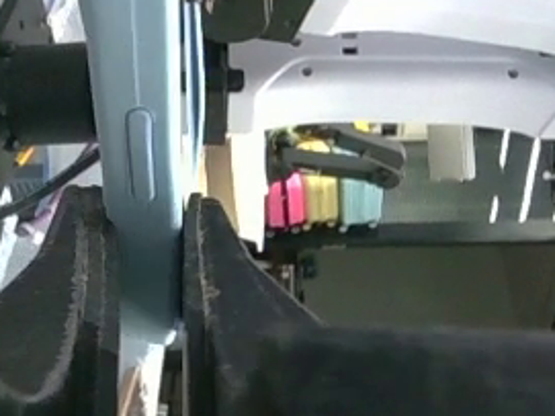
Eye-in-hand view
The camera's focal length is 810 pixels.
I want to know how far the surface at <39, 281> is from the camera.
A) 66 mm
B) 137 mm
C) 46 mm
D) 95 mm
D)
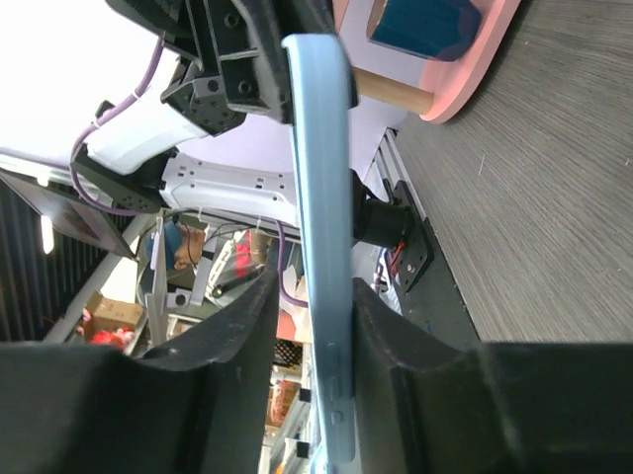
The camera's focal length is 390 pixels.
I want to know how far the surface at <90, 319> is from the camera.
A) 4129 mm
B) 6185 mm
A)
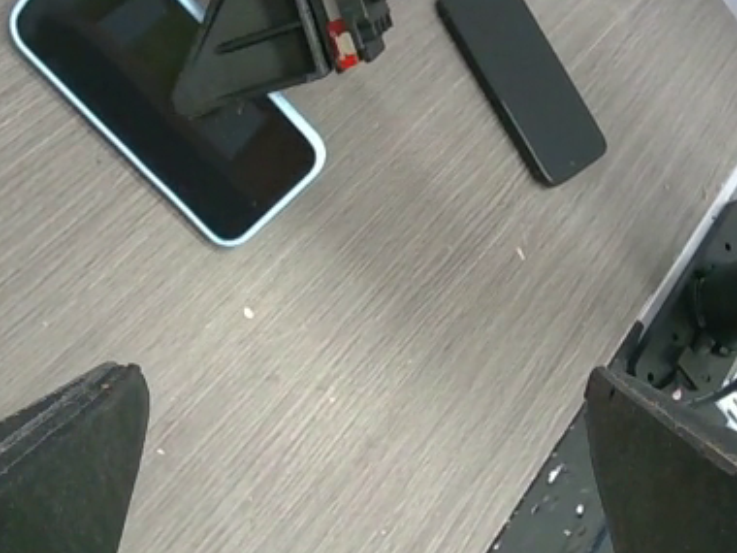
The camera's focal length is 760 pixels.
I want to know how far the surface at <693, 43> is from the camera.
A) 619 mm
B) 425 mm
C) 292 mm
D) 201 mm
A)
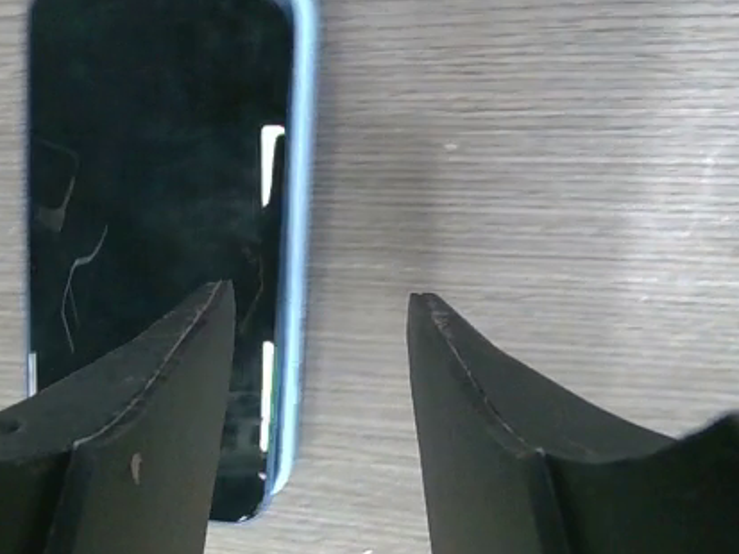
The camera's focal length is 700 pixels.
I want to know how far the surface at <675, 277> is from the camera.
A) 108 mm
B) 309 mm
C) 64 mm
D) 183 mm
D)
